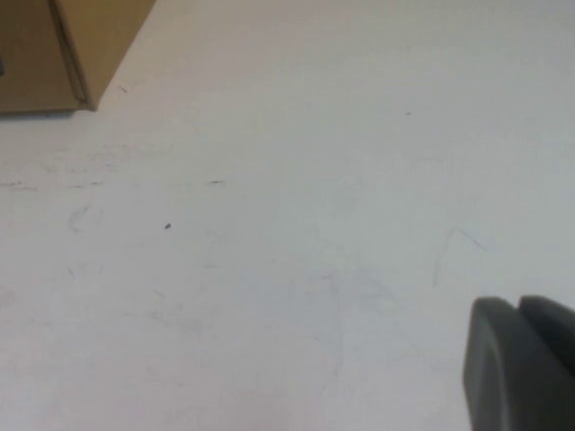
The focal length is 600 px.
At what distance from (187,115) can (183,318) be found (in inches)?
8.06

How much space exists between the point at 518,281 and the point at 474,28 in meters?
0.308

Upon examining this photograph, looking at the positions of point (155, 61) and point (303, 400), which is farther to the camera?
point (155, 61)

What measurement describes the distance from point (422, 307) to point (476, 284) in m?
0.032

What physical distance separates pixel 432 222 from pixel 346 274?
0.063 metres

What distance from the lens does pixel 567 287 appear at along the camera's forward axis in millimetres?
297

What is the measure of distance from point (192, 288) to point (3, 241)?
0.414ft

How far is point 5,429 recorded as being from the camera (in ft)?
0.843

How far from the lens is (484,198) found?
35.5cm

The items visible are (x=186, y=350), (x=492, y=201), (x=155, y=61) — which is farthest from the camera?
(x=155, y=61)

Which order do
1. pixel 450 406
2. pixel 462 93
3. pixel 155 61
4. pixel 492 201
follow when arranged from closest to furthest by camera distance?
1. pixel 450 406
2. pixel 492 201
3. pixel 462 93
4. pixel 155 61

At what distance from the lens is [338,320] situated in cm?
29.0

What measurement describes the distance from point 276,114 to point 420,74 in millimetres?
121

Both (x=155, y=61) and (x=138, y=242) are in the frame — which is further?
(x=155, y=61)

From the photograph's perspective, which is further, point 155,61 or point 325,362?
point 155,61

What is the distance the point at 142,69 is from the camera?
523 mm

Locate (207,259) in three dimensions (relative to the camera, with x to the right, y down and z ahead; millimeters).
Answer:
(-44, 25, 331)

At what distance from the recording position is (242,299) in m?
0.306

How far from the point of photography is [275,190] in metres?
0.376

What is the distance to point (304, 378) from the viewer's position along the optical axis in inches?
10.46

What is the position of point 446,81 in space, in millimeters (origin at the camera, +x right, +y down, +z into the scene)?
(121, -102, 466)

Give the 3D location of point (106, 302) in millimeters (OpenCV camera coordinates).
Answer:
(-94, 45, 311)

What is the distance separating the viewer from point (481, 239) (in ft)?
1.074
